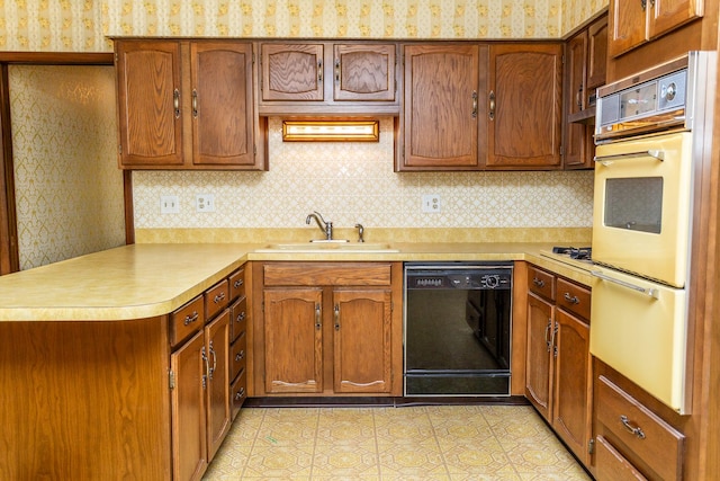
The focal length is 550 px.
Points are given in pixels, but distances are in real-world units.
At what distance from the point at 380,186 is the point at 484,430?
1.60 meters

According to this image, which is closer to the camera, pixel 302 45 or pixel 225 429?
pixel 225 429

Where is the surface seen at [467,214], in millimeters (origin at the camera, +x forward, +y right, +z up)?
(3566, 699, 168)

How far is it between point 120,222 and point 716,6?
143 inches

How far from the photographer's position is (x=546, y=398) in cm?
271

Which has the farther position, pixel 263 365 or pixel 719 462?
pixel 263 365

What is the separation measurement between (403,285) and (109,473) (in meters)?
1.69

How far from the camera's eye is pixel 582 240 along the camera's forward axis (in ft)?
11.7

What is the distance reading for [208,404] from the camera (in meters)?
2.20

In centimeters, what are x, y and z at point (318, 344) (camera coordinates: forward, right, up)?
(301, -23, -57)

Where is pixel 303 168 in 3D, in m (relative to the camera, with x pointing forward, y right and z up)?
(3.54, -0.37, 0.46)

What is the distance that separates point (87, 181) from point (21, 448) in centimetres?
291

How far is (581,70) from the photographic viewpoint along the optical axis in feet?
9.83

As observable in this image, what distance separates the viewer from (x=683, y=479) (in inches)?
61.1

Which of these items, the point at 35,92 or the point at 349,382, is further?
the point at 35,92

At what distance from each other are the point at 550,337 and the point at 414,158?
1.27 meters

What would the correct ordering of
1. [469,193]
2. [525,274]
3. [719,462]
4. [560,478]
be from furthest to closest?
[469,193] > [525,274] > [560,478] > [719,462]

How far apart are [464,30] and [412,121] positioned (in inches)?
25.0

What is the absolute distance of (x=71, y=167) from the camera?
412 cm

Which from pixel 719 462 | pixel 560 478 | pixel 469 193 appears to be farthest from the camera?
pixel 469 193

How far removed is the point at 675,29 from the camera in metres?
1.57

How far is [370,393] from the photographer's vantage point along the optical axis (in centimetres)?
304

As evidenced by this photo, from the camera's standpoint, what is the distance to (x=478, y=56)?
3182mm
